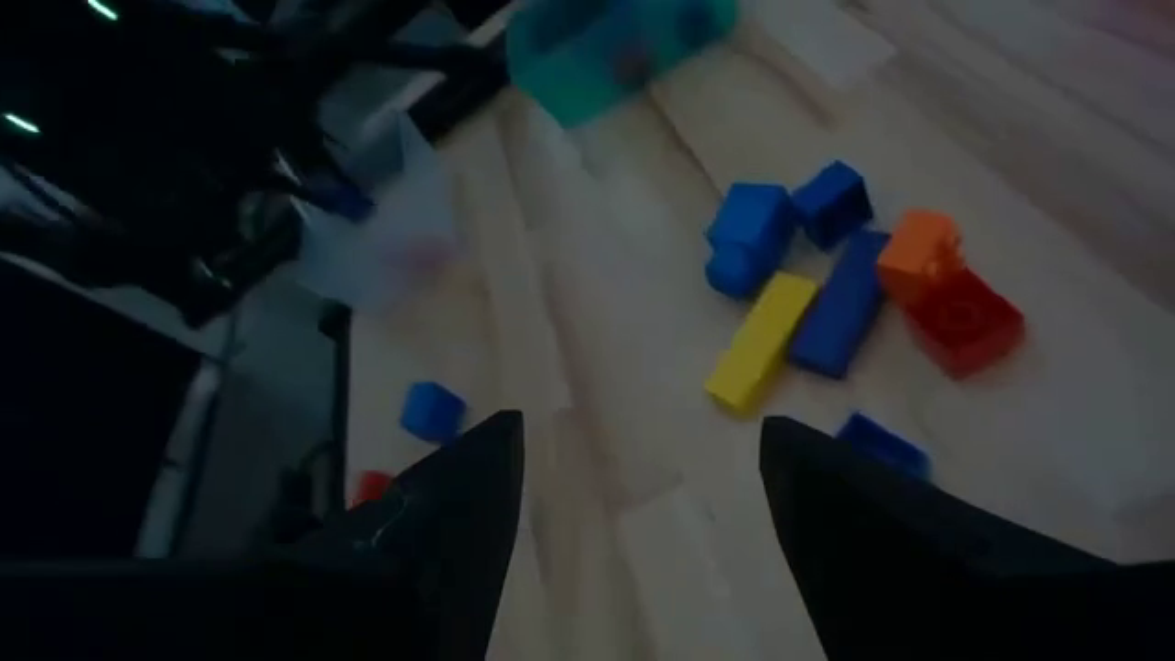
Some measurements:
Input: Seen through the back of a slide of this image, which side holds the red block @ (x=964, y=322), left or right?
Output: left
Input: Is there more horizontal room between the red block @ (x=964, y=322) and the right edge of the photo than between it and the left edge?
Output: no
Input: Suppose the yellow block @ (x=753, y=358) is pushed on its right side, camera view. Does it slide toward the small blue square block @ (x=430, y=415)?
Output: yes
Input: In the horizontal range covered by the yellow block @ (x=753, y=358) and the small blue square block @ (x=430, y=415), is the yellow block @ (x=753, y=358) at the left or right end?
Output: right
